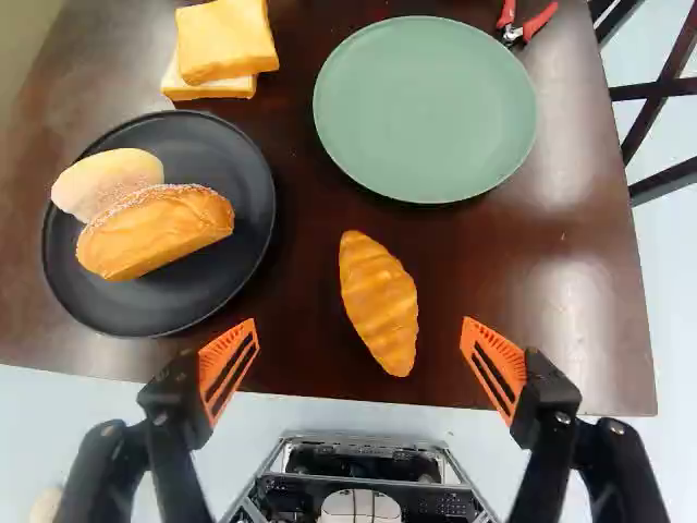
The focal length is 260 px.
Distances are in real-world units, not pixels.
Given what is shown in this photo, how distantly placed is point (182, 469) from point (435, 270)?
0.805ft

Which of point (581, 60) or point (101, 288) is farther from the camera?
point (581, 60)

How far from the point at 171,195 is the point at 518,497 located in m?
0.297

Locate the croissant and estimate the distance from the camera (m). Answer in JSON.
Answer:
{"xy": [380, 304], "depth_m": 0.223}

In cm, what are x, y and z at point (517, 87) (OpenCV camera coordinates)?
(19.1, -22.1, 30.4)

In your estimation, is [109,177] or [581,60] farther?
[581,60]

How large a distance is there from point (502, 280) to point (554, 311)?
0.060m

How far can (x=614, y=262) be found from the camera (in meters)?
0.273

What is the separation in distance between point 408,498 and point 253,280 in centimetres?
68.1

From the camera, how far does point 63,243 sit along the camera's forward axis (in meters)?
0.274

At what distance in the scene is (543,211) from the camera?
0.940 feet

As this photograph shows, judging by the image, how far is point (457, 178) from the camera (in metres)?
0.289

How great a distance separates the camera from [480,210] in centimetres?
28.9

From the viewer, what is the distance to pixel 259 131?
0.316 metres

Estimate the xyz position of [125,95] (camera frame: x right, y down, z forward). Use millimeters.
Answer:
(-308, -235, 332)

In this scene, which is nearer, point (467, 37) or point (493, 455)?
point (467, 37)

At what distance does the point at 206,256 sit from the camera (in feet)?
0.915

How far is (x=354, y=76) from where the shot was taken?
31.6 centimetres
